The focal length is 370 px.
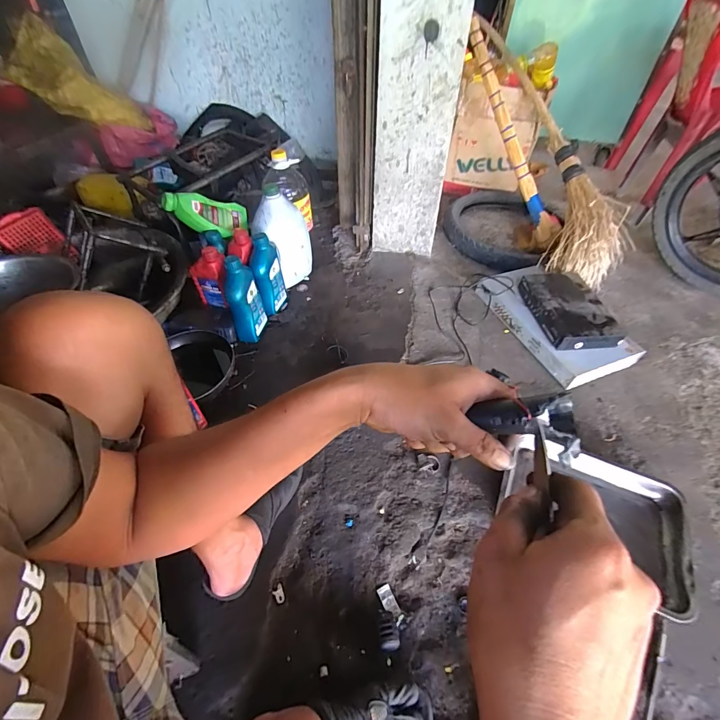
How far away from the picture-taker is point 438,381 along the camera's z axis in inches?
11.73

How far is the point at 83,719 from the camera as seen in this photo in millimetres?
247

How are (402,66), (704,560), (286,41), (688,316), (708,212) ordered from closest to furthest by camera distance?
(704,560) → (402,66) → (688,316) → (286,41) → (708,212)

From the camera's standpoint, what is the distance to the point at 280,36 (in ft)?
4.60

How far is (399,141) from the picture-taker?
1.07 m

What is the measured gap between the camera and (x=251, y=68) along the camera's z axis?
147.8 cm

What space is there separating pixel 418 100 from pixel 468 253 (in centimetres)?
52.1

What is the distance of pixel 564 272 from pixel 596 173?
1.11 m

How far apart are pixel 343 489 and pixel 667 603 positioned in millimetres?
625

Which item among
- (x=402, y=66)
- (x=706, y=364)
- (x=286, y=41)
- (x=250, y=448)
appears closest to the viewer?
(x=250, y=448)

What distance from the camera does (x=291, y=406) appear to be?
1.050 ft

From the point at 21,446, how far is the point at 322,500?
594 mm

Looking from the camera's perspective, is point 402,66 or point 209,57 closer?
point 402,66

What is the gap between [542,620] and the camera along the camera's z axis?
16.9cm

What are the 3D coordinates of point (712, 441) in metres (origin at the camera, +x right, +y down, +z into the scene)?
(0.848, 0.195, 0.889)

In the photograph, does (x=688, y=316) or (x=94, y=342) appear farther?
(x=688, y=316)

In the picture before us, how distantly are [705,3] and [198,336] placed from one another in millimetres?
1827

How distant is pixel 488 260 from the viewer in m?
1.30

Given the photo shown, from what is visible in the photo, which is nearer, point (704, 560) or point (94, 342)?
point (94, 342)

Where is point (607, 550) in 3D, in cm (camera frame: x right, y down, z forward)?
(12.0, 9.2, 18.0)

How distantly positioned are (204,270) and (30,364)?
2.452ft

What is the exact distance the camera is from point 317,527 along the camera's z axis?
744mm

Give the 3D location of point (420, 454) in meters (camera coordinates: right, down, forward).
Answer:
(0.135, 0.210, 0.827)
